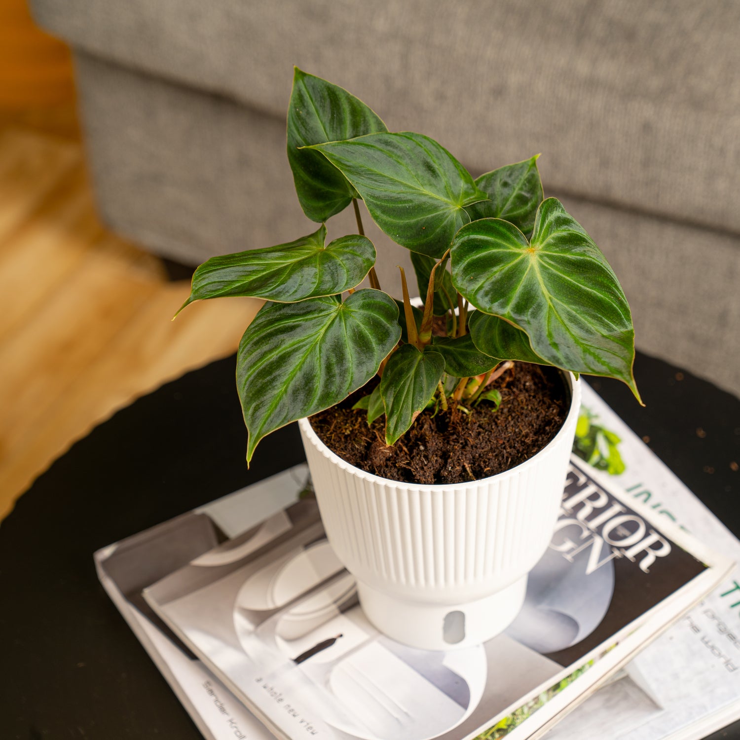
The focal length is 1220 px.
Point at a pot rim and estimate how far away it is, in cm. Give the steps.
Position in the image: (467, 483)
Opposite edges: (325, 457), (575, 421)
Size in pixels = √((575 - 325)² + (457 - 421)²) = 253 px
Real size ≈ 13.0 cm
Depth = focal length × real size / size in pixels = 1220 × 13.0 / 253 = 62.7 cm
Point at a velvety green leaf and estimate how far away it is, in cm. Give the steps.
Position in the image: (549, 291)
Opposite edges: (469, 224), (638, 394)
Size in pixels = √((638 - 469)² + (394 - 224)²) = 240 px
Real size ≈ 10.6 cm
Depth = focal length × real size / size in pixels = 1220 × 10.6 / 240 = 53.9 cm
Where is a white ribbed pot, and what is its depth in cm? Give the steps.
Position in the image: (441, 539)
Opposite edges: (337, 553), (554, 524)
Size in pixels = √((554 - 337)² + (553 - 524)²) = 219 px
Real size ≈ 11.7 cm
Depth = focal length × real size / size in pixels = 1220 × 11.7 / 219 = 65.2 cm
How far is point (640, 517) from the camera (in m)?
0.786
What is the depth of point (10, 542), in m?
0.814
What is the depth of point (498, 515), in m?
0.629
